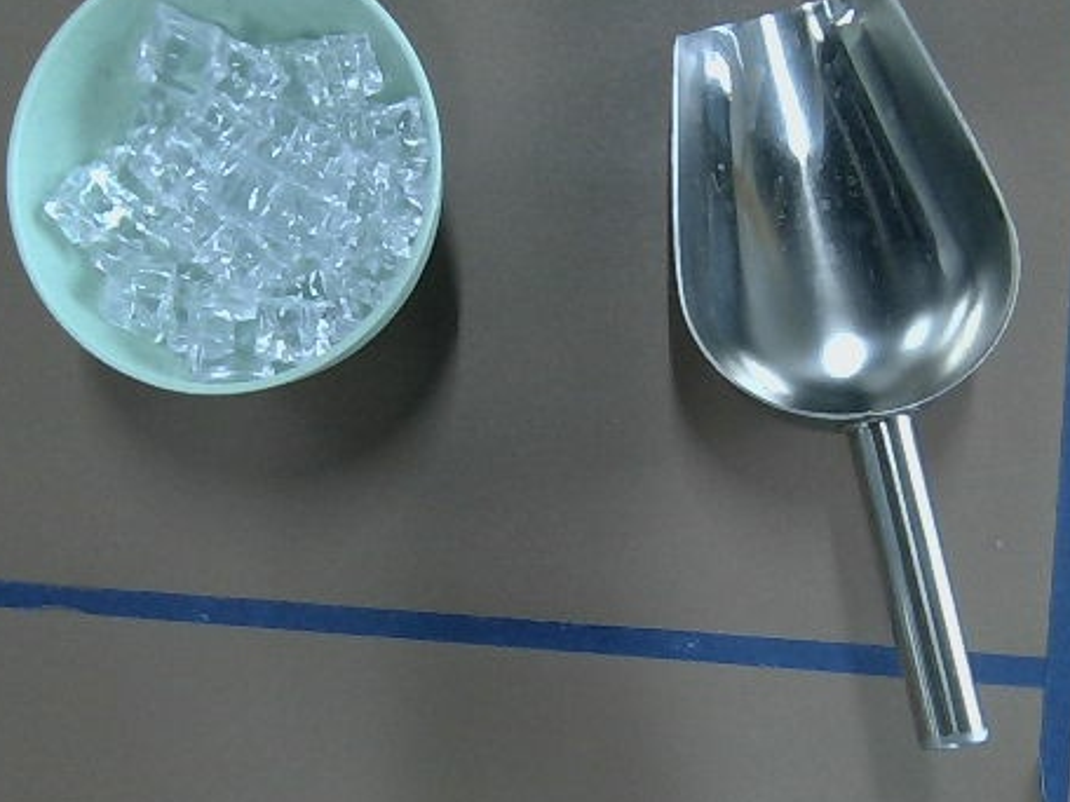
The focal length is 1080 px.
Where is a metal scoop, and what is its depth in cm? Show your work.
Position in the image: (841, 226)
Endpoints: (782, 11), (969, 741)
Apparent span = √((969 - 782)² + (741 - 11)²) = 754 px
Actual span ≈ 23.2 cm
Depth = focal length · actual span / apparent span = 1080 · 23.2 / 754 = 33.2 cm
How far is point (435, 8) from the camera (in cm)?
37.4
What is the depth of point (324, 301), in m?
0.334
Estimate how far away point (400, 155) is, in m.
0.337
